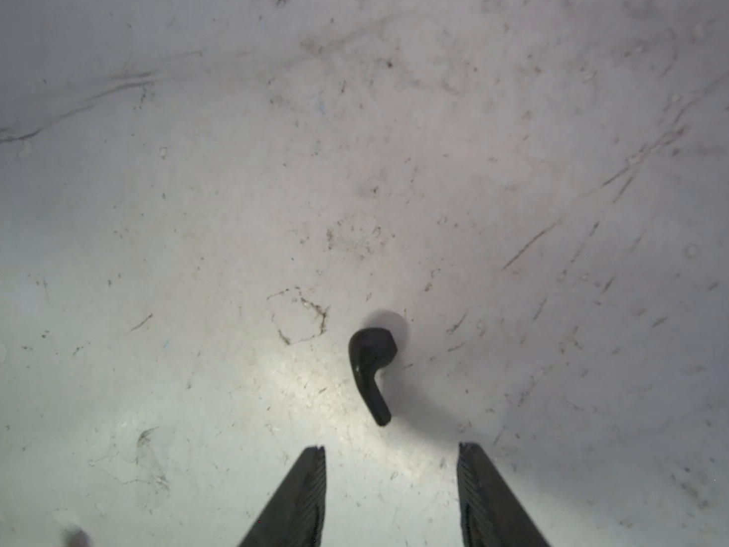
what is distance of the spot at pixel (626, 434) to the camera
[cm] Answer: Depth: 9.9 centimeters.
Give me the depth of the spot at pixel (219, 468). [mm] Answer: 143 millimeters or so.
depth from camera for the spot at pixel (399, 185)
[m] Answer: It's 0.115 meters away.
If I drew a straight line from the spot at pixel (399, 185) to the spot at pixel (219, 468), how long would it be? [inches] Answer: I'd say 5.1 inches.
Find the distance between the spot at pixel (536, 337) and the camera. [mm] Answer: That's 105 millimeters.
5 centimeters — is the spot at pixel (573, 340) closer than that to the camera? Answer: No
